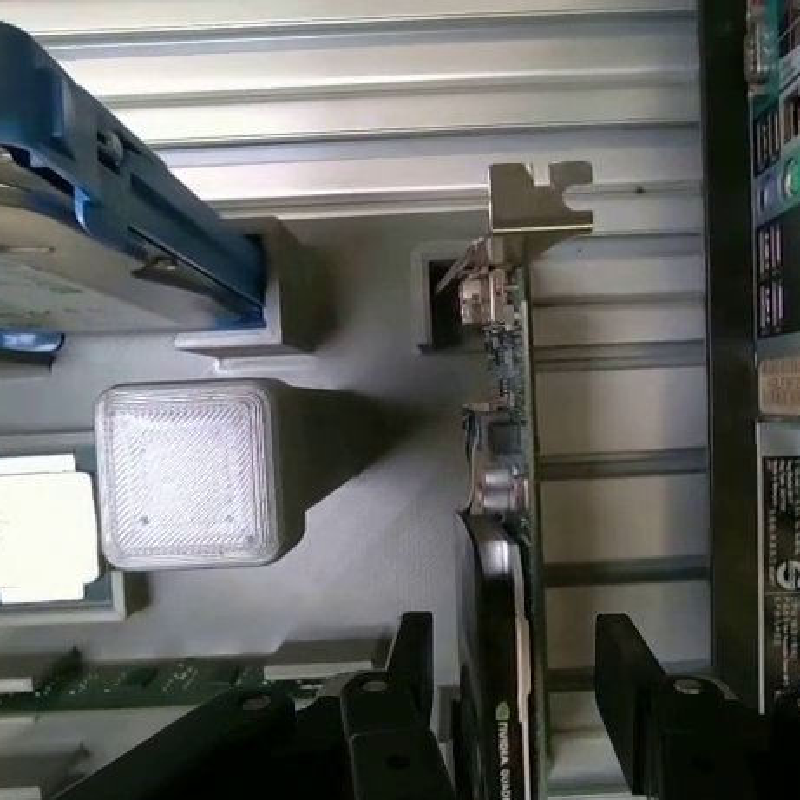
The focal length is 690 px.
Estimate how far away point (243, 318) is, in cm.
21.2
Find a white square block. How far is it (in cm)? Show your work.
Position in the image: (190, 474)
Edge pixels: (194, 383), (204, 568)
Apparent span = √((204 - 194)² + (568 - 383)²) = 185 px
Real span ≈ 2.8 cm
Depth = focal length × real span / apparent span = 690 × 2.8 / 185 = 10.4 cm
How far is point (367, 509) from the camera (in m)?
0.24
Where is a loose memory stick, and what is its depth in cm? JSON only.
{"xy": [103, 686], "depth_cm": 22.7}
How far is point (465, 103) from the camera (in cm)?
24.5
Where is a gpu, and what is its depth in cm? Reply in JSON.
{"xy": [500, 523], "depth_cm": 17.4}
